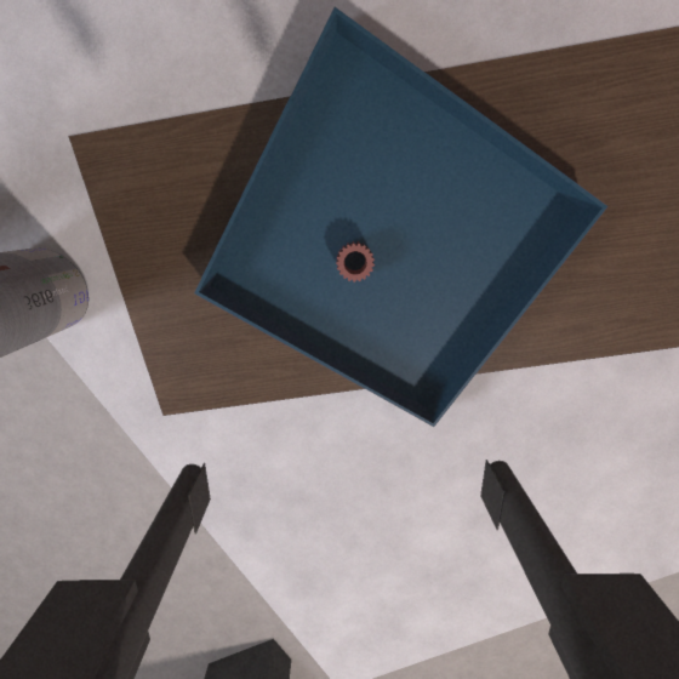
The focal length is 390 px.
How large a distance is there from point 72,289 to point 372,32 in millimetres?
280

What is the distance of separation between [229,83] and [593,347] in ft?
1.134

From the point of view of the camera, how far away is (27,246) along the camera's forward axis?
30.4 cm

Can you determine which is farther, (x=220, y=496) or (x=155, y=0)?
(x=220, y=496)

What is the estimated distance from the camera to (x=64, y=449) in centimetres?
139.8

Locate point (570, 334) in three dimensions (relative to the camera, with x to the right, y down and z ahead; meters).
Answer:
(0.191, -0.005, 0.322)

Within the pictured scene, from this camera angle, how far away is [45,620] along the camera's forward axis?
0.080 metres

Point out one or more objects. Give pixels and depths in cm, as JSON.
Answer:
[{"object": "tray", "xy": [418, 216], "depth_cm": 29.0}, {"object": "gear", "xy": [355, 273], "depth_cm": 29.0}]

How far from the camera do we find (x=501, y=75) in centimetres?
26.3

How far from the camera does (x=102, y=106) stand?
0.893ft

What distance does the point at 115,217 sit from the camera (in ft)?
0.970

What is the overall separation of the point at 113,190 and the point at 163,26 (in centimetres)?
11.4

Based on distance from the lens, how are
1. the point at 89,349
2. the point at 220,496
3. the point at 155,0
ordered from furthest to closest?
the point at 220,496 → the point at 89,349 → the point at 155,0

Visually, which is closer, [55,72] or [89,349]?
[55,72]

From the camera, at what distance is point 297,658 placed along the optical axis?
174.4cm

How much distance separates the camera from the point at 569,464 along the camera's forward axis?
36.4 cm

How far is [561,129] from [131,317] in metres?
0.356

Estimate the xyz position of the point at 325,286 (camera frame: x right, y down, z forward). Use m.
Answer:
(-0.011, -0.042, 0.308)
